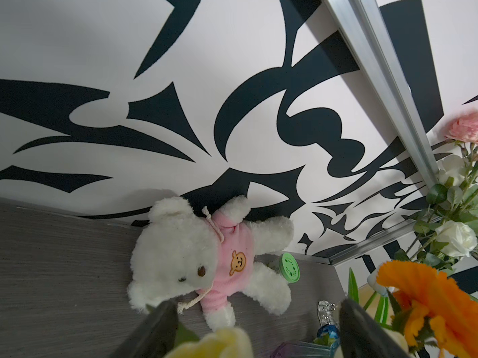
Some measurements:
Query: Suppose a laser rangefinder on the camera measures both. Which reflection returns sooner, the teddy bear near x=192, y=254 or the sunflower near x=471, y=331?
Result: the sunflower
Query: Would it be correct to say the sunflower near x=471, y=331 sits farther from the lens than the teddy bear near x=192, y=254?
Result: no
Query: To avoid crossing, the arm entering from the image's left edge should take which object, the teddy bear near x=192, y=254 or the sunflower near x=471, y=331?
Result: the teddy bear
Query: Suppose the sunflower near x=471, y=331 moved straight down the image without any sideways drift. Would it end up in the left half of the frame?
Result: no
